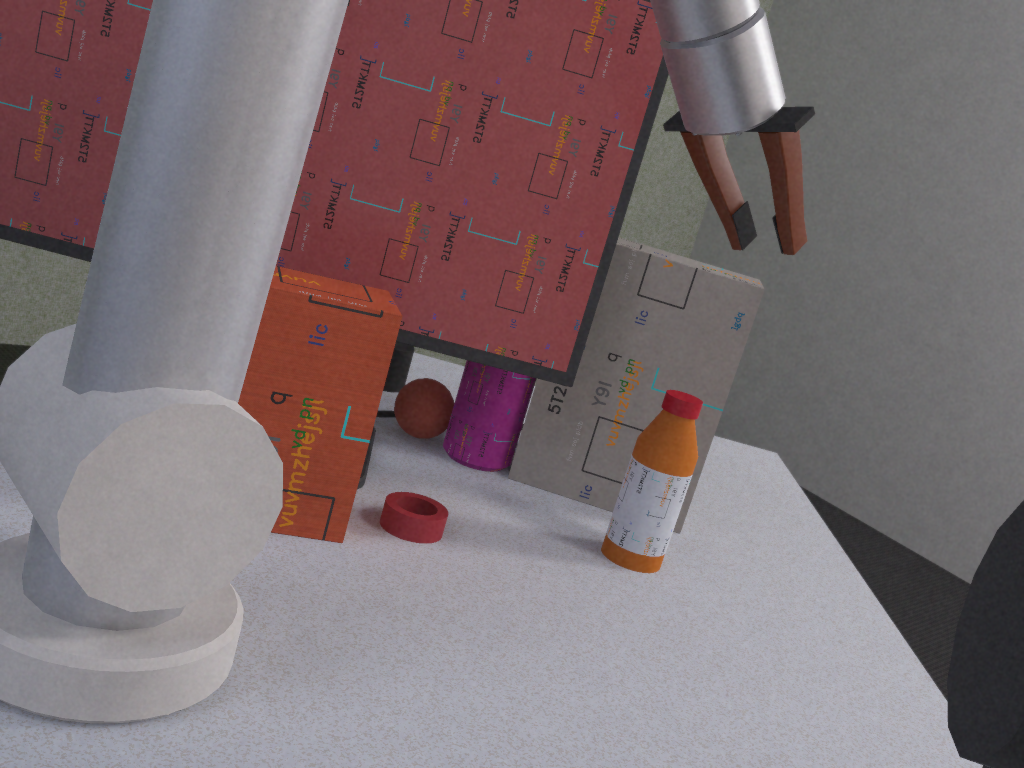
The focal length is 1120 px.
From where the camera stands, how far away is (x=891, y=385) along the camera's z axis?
152.41 inches

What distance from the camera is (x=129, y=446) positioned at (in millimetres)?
493

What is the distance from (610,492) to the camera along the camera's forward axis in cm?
100.4

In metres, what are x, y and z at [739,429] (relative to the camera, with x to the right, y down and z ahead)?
(0.890, 0.178, 4.388)

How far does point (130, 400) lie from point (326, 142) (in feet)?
1.402

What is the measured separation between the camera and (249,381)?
73.7 centimetres

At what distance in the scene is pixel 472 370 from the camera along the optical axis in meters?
0.999

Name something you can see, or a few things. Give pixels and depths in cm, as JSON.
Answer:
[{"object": "box", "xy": [632, 369], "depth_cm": 97.7}]

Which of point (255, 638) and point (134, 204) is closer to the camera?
point (134, 204)

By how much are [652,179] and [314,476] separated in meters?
3.777

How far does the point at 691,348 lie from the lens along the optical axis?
966mm

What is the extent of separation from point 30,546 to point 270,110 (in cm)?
24.7

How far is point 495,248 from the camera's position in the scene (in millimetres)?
911

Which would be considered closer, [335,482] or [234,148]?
[234,148]

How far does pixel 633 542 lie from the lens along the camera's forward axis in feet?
2.909

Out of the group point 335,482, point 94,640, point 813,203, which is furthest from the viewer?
point 813,203

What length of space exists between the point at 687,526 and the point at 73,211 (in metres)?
0.591

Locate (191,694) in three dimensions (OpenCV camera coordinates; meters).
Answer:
(-0.158, 0.153, 0.553)
